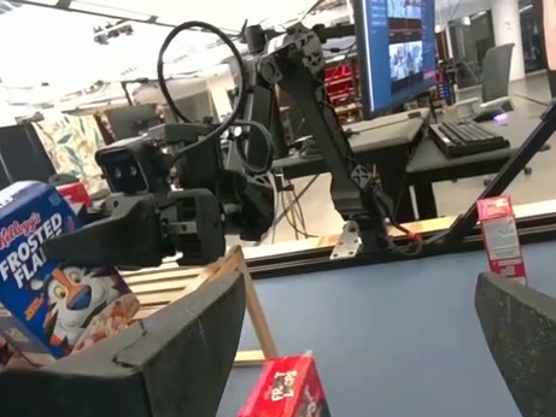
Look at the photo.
To center the blue cereal box at pixel (56, 305) on the tool axis, the gripper moves 7 inches to the left and 3 inches down.
Relative to the jaws, the side-to-side position of the red box at pixel (496, 210) is 8 inches to the right.
The along-axis distance from the fingertips to the red box at pixel (496, 210) works out to 15 inches.
